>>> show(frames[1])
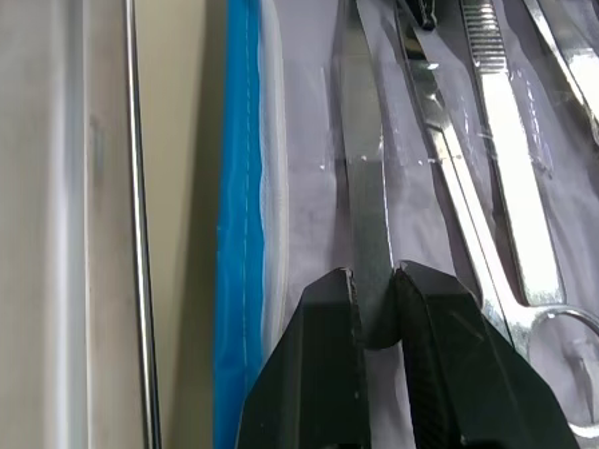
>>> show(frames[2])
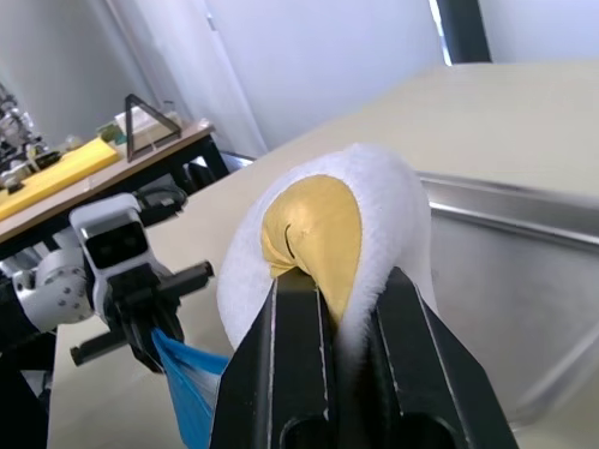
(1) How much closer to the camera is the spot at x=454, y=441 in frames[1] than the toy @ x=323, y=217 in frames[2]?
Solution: 0.9in
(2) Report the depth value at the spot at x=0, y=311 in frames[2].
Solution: About 15.5in
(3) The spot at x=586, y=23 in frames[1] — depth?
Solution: About 5.7in
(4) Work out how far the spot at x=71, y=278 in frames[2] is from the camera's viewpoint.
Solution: About 15.8in
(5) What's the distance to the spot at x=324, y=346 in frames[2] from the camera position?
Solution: About 2.5in
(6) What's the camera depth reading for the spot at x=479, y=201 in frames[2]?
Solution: About 17.4in
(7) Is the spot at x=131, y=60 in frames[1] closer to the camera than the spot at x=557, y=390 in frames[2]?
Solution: Yes
